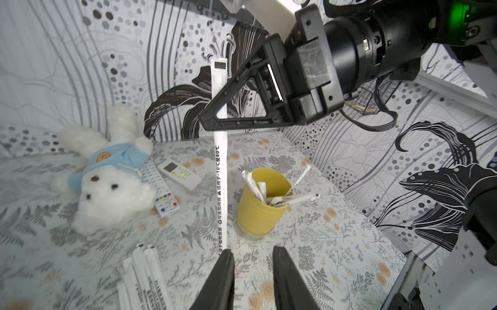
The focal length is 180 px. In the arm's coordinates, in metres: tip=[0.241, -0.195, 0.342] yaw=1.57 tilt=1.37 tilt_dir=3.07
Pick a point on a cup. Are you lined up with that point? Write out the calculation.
Cup: at (256, 216)
Spot straight below the gripper: below the picture
Gap right in the picture: about 0.083 m
Gap up in the picture: about 0.173 m
Picture right, in the arm's axes = (cos(yaw), sin(yaw)) = (cos(1.57), sin(1.57)) = (0.001, 1.000)
Picture up, in the arm's axes = (-sin(yaw), cos(yaw)) = (-1.000, 0.001)
Move = gap right * picture right + gap up * picture up = 0.083 * (0.001, 1.000) + 0.173 * (-1.000, 0.001) = (-0.173, 0.083) m
Goal = tip + move = (0.241, -0.195) + (-0.173, 0.083) = (0.068, -0.112) m
Distance to move = sqrt((-0.173)^2 + 0.083^2) = 0.192 m
Lined up (within 0.02 m)? 0.192 >= 0.02, so no
